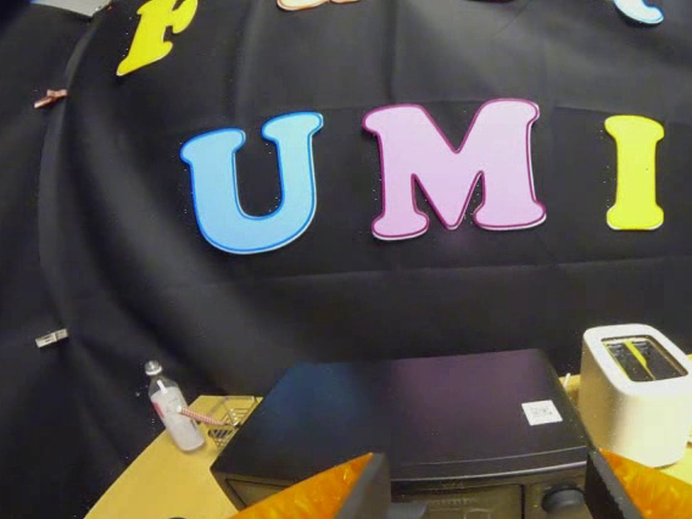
The spot at x=236, y=386 sits 89.9 centimeters from the camera.
The range from the camera to the spot at x=364, y=26 is 76.6 centimeters.
The estimated depth of the spot at x=154, y=331 from the camera is 88.9 centimeters.
Along the camera's viewing axis, the spot at x=219, y=341 is 88.9 centimeters out.
The vector from the spot at x=236, y=386 to the spot at x=219, y=341 has a length of 13.0 centimeters.
The spot at x=587, y=96 is at a depth of 71.0 centimeters.
The range from the camera to the spot at x=296, y=148 is 82.4 centimeters.
